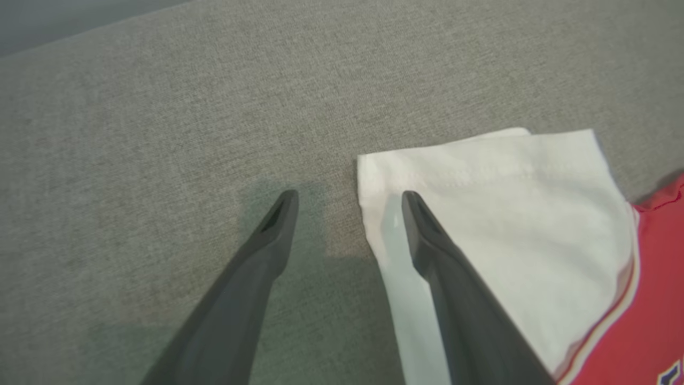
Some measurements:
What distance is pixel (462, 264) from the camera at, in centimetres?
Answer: around 7.3 centimetres
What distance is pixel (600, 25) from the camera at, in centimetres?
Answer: around 17.8 centimetres
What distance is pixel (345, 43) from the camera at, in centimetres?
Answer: around 14.2 centimetres
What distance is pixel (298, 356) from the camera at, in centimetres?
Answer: around 10.6 centimetres
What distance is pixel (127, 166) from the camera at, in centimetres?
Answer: around 11.1 centimetres
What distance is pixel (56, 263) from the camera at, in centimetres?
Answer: around 9.9 centimetres
